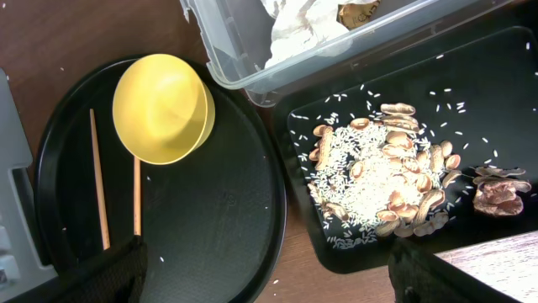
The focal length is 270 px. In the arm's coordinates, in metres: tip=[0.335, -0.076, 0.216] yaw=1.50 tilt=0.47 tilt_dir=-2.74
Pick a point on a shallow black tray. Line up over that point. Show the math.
Shallow black tray: pixel (486, 67)
Going straight down, the gripper lands at: (311, 180)
Error right in the picture ~ 0.168 m
Error up in the picture ~ 0.114 m
Picture right, in the arm's axes = (cos(yaw), sin(yaw)) = (cos(1.50), sin(1.50)) = (0.071, 0.997)
Picture up, in the arm's axes = (-sin(yaw), cos(yaw)) = (-0.997, 0.071)
Move = error right * picture right + error up * picture up = 0.168 * (0.071, 0.997) + 0.114 * (-0.997, 0.071) = (-0.102, 0.176) m
Target = tip + move = (0.335, -0.076) + (-0.102, 0.176) = (0.233, 0.100) m
Distance to move = sqrt((-0.102)**2 + 0.176**2) = 0.203 m
Lined up already (within 0.02 m)? 0.203 >= 0.02, so no
